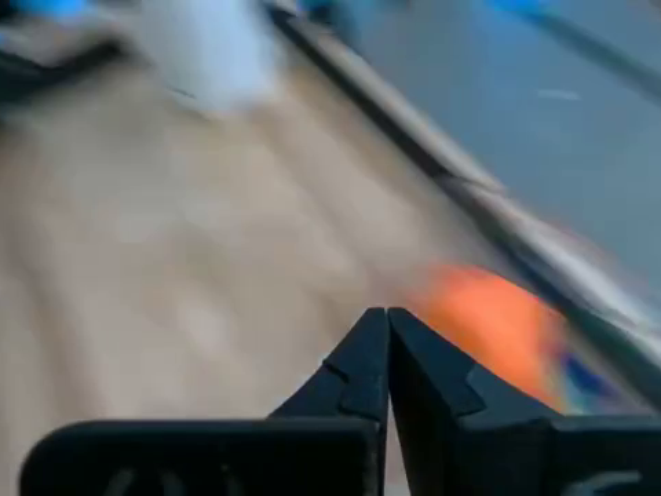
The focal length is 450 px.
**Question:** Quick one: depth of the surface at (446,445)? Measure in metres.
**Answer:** 0.061 metres

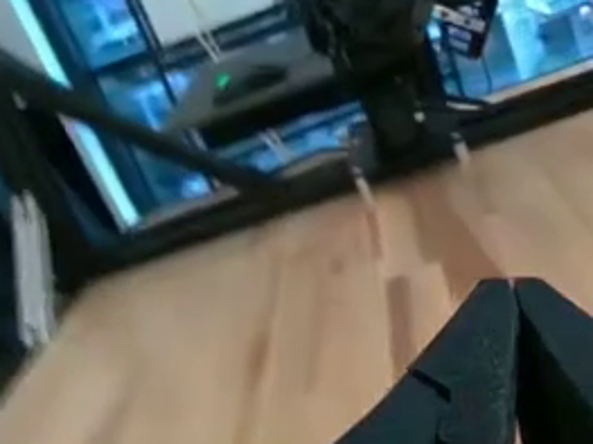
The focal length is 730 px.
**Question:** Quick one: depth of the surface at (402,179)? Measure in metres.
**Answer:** 0.741 metres

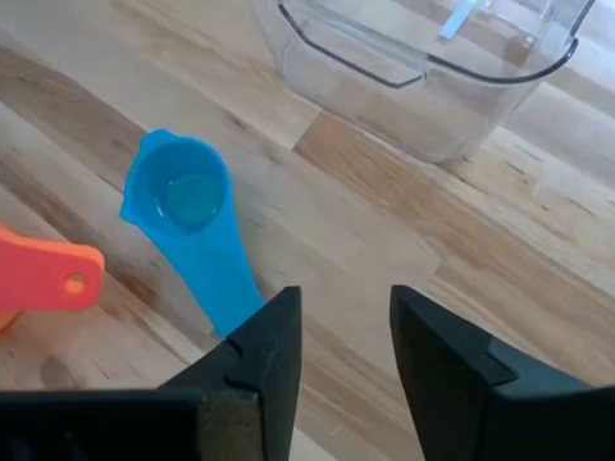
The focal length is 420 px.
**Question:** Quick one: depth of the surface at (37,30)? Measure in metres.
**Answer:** 0.317 metres

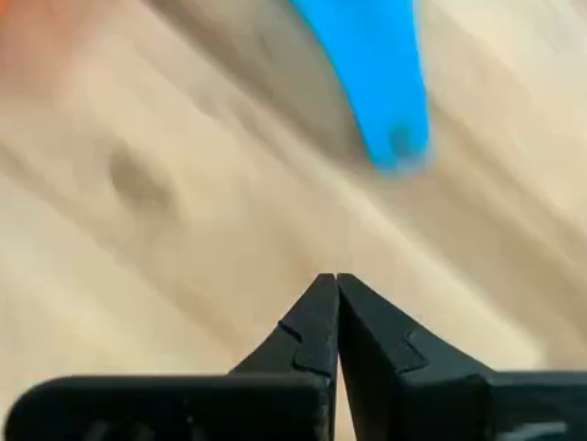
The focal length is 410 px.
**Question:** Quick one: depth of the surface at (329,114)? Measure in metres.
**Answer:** 0.185 metres

